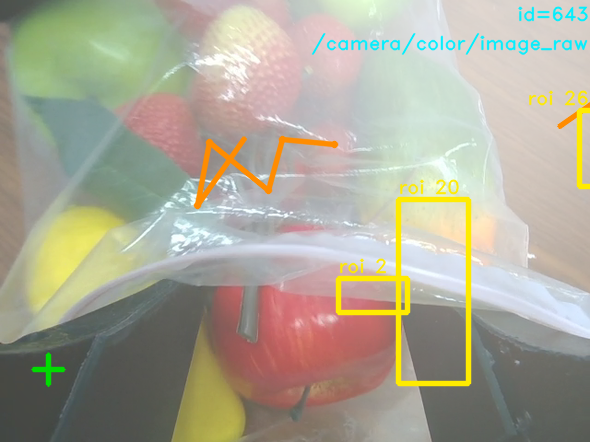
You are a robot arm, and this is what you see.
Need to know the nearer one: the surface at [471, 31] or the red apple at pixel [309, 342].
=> the red apple at pixel [309, 342]
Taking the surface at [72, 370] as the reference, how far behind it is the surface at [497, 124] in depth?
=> roughly 0.168m
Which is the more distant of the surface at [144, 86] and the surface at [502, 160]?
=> the surface at [502, 160]
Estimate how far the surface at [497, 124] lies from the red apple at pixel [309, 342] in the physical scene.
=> roughly 0.196m
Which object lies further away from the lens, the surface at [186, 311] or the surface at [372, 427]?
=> the surface at [372, 427]
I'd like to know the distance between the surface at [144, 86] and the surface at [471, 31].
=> roughly 0.219m
